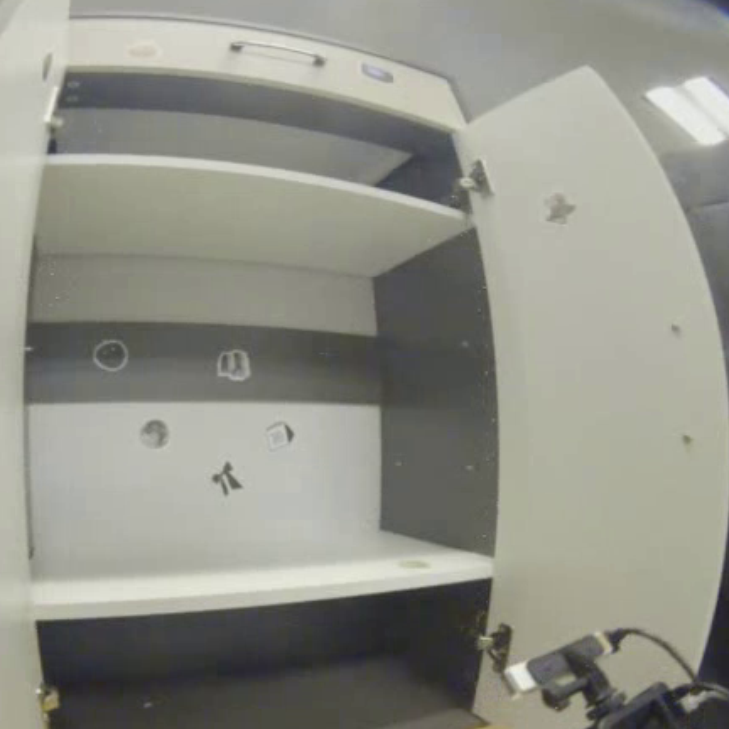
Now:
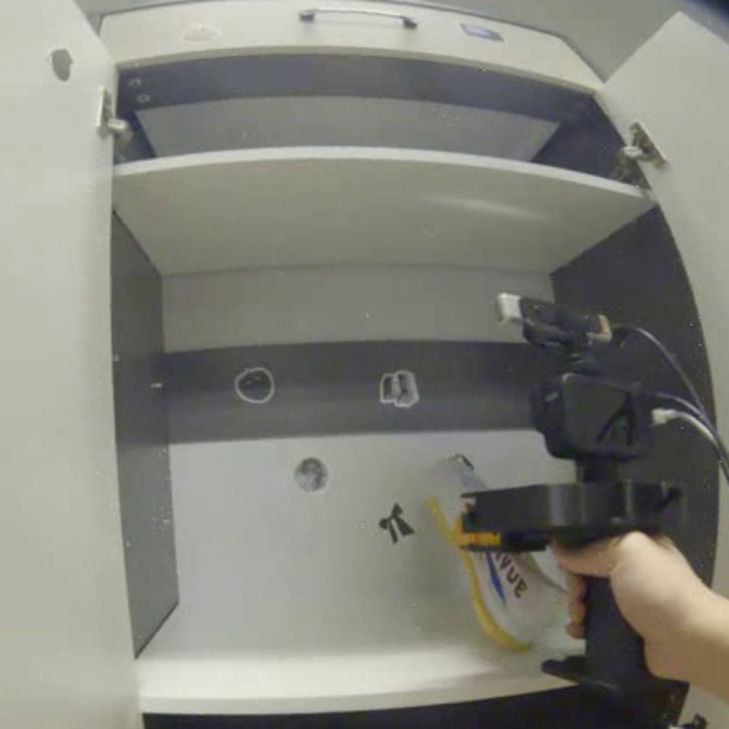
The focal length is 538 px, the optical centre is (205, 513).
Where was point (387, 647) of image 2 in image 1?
[223, 569]
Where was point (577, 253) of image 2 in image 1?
[398, 263]
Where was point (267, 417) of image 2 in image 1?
[119, 383]
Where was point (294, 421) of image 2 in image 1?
[142, 387]
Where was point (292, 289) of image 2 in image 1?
[152, 276]
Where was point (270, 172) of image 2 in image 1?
[167, 179]
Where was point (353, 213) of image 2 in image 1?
[220, 218]
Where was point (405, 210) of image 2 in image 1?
[264, 219]
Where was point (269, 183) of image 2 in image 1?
[162, 187]
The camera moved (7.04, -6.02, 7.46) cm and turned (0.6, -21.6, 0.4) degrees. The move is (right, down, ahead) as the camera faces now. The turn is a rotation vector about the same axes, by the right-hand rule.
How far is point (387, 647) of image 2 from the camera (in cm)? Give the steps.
Match in image 1: (223, 569)
Lens distortion: too large to triangulate
Depth by eye ≈ 44.3 cm
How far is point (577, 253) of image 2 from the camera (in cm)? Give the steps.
Match in image 1: (398, 263)
Lens distortion: too large to triangulate
Depth by eye ≈ 41.0 cm
